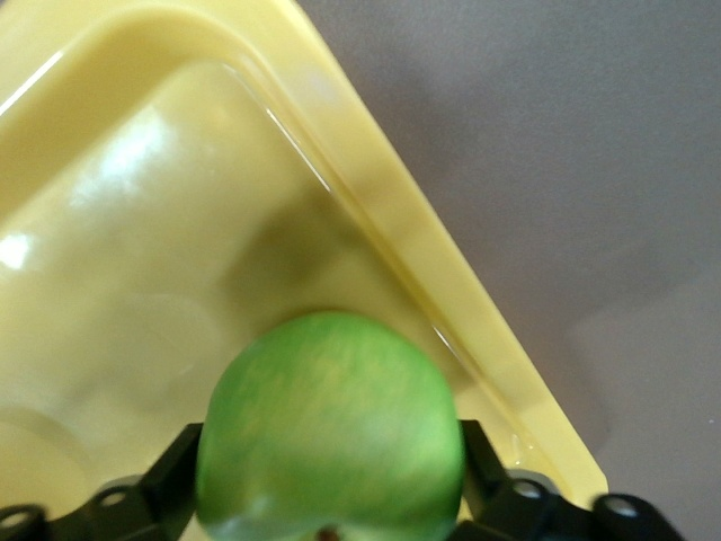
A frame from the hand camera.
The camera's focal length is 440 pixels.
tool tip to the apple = 6.1 cm
